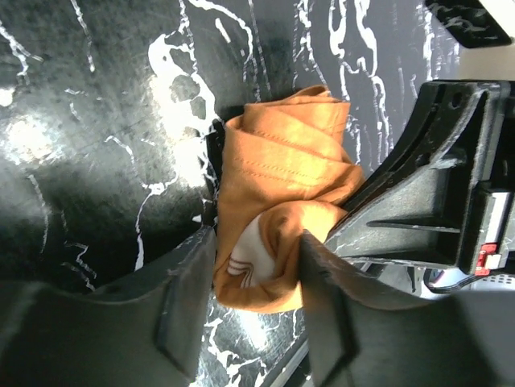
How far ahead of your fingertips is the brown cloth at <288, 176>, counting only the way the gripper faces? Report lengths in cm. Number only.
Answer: 2.0
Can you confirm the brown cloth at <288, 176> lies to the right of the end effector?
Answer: Yes.
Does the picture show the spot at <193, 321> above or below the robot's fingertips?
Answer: Below.
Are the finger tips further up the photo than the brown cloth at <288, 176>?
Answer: No.
